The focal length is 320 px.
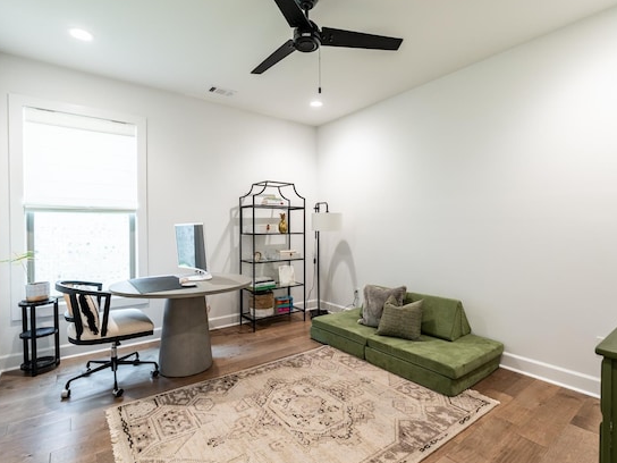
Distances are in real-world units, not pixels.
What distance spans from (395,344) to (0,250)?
3.68 meters

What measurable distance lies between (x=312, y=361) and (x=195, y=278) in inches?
53.9

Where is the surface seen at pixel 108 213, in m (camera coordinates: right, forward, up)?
(-2.16, 3.53, 0.19)

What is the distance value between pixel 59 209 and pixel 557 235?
4582 mm

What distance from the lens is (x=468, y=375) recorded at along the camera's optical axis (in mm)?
2603

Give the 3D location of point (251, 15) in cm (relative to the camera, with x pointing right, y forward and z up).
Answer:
(-43, 243, 161)

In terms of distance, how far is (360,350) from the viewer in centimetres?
319

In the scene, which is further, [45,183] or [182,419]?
[45,183]

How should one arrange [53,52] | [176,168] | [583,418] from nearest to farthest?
[583,418]
[53,52]
[176,168]

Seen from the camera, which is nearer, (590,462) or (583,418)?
(590,462)

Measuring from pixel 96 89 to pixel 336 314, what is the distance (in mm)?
3556

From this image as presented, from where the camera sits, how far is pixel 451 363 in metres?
2.50

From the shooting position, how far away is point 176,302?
2.87 m

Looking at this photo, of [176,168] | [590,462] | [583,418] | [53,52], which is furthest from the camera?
[176,168]

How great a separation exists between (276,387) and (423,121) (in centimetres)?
308

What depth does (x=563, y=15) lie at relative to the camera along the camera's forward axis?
2410 millimetres

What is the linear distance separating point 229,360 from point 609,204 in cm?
342

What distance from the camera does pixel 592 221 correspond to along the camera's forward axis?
246 centimetres

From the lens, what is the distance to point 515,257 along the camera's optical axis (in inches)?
114

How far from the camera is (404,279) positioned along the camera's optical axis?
12.6ft

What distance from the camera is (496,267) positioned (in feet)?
9.91

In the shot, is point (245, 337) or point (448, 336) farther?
point (245, 337)

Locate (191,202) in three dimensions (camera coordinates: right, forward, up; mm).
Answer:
(-1440, 4003, 354)
